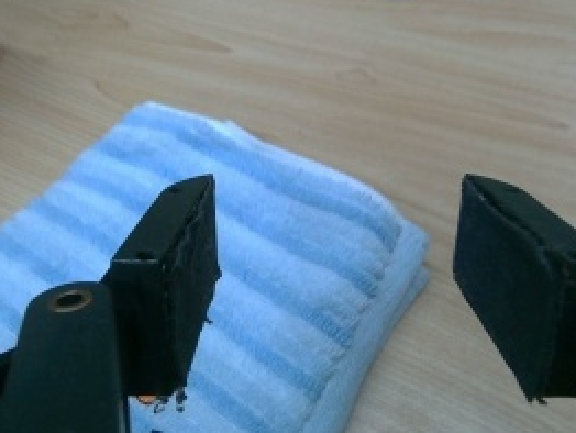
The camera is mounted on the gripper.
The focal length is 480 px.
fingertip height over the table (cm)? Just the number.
7.1

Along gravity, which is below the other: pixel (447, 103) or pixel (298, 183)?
pixel (447, 103)

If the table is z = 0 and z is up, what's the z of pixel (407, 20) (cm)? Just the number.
0.0

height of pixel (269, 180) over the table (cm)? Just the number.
2.0

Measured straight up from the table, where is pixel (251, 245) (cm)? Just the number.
1.7

